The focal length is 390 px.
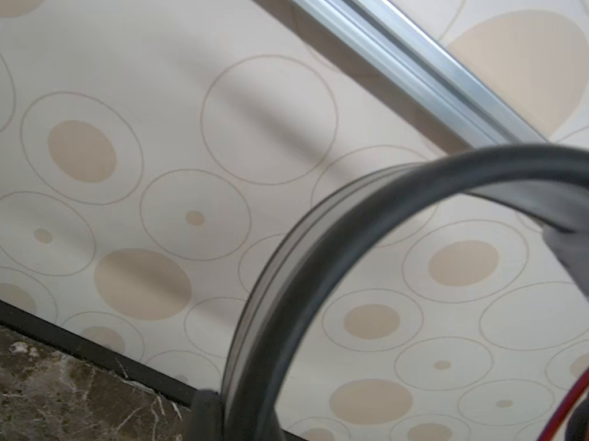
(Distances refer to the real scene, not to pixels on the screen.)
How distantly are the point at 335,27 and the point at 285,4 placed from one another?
0.04m

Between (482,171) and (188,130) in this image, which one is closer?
(482,171)

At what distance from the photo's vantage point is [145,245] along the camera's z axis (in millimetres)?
366

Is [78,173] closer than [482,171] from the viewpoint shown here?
No

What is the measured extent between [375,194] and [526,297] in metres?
0.41

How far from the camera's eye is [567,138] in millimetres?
311

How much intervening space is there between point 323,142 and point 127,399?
0.34 metres

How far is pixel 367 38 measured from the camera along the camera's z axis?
0.744 feet

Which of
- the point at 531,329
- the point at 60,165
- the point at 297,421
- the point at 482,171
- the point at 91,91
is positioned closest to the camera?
the point at 482,171

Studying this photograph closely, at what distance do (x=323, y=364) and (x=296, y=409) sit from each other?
101 millimetres

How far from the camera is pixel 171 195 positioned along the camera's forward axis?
0.33 meters

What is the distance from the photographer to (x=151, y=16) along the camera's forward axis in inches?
9.42

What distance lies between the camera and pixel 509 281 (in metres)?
0.41

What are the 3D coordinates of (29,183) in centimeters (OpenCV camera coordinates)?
(-24.0, -3.1, 31.3)

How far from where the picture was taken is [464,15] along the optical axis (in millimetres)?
254

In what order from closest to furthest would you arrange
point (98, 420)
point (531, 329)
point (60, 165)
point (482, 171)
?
point (482, 171) < point (60, 165) < point (98, 420) < point (531, 329)

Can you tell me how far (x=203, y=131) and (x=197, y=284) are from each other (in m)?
0.17

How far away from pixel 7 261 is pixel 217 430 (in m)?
0.41

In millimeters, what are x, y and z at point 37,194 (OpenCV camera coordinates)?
(-237, -22, 321)

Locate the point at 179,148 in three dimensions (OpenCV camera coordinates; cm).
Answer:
(-9.5, -5.5, 30.3)

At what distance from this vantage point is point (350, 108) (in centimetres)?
29.1

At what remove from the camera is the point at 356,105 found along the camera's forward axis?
0.29 meters

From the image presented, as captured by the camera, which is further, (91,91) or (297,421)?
(297,421)
